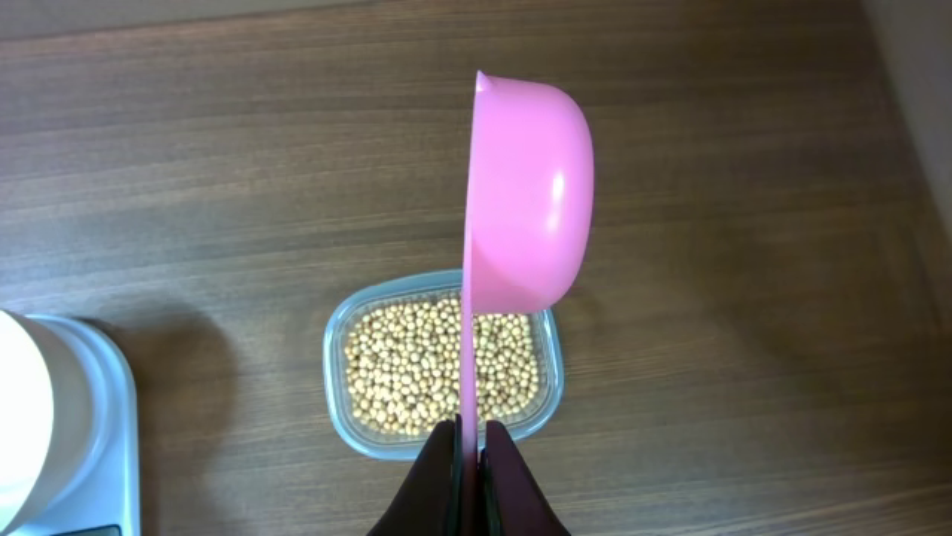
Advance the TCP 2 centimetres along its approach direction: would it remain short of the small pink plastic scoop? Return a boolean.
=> True
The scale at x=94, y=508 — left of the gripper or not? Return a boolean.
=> True
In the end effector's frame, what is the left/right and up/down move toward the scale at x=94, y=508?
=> 27.2 centimetres to the left, then 22.9 centimetres down
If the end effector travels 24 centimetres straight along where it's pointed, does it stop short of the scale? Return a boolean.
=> False
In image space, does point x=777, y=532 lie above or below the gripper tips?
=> Below
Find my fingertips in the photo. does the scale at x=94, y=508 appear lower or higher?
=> Lower
